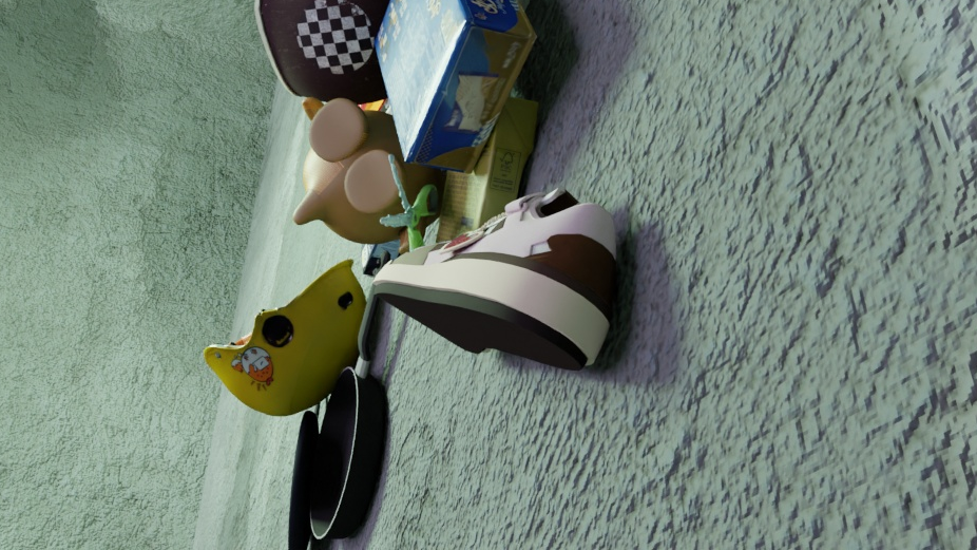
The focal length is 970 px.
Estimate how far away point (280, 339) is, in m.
1.236
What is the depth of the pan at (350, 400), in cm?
117.8
